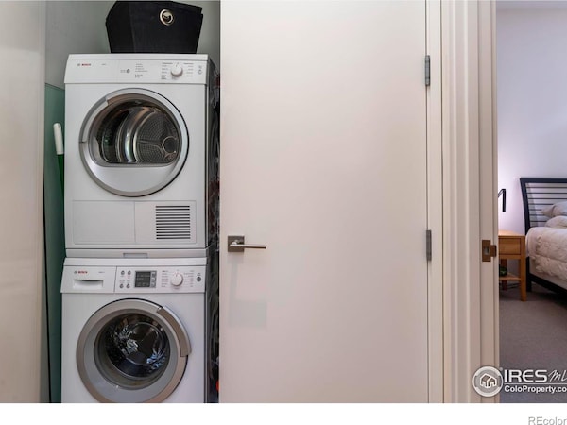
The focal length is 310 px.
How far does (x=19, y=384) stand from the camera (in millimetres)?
1276

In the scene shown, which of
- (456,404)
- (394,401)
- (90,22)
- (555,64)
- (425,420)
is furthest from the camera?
(555,64)

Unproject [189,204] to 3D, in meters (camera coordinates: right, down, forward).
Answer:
(-0.42, -0.04, 1.38)

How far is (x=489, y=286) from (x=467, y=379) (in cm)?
36

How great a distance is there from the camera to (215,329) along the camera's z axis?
5.17 feet

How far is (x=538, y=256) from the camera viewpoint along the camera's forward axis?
323cm

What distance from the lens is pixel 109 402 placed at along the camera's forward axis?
1.35 meters

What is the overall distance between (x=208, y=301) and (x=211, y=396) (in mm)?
494

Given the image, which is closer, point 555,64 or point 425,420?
point 425,420

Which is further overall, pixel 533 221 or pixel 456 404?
pixel 533 221

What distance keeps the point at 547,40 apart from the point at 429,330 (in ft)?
13.8

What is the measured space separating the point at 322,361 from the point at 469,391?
1.82 feet

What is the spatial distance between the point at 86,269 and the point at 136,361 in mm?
504

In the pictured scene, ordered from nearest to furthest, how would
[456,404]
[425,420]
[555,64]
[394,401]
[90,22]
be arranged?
[425,420]
[456,404]
[394,401]
[90,22]
[555,64]

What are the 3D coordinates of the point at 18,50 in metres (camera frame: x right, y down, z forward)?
(-1.09, -0.67, 1.29)

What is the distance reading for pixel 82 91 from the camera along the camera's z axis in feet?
4.58

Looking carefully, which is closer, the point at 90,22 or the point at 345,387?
the point at 345,387

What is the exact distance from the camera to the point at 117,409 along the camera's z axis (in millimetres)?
897

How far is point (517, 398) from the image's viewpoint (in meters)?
1.59

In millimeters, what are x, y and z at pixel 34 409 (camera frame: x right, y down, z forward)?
(-745, 590, 932)

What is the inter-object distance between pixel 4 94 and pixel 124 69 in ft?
1.50

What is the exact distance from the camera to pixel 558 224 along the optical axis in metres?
3.34

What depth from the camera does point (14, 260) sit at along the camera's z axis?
49.9 inches
